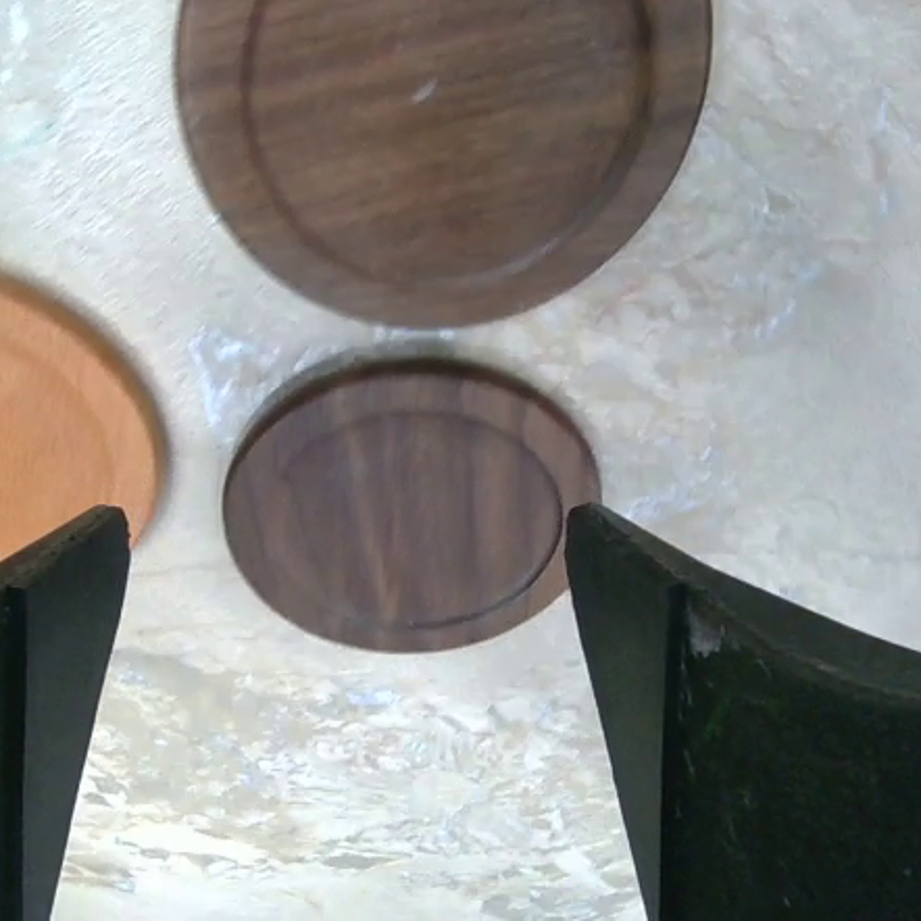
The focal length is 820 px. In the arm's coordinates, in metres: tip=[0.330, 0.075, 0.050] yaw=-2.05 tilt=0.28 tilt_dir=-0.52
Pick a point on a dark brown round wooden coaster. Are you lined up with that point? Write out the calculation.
Dark brown round wooden coaster: pixel (401, 499)
Where the gripper would land: (344, 417)
Error right in the picture ≈ 0.012 m
Error up in the picture ≈ -0.024 m
Picture right, in the arm's axes = (cos(yaw), sin(yaw)) = (cos(-2.05), sin(-2.05)) = (-0.461, -0.887)
Picture up, in the arm's axes = (-sin(yaw), cos(yaw)) = (0.887, -0.461)
Move = error right · picture right + error up · picture up = 0.012 · (-0.461, -0.887) + (-0.024) · (0.887, -0.461) = (-0.027, 0.000) m
New position = tip + move = (0.330, 0.075) + (-0.027, 0.000) = (0.303, 0.075) m
Distance to move = √((-0.027)² + 0.000²) = 0.027 m
Lined up (within 0.02 m)? 0.027 ≥ 0.02, so no
